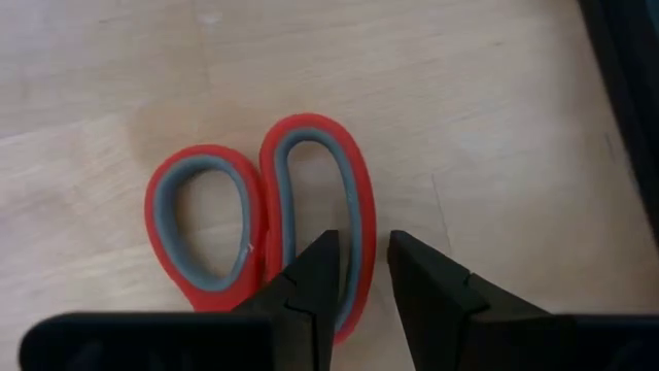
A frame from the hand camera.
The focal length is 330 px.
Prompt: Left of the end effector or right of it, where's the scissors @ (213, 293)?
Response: left

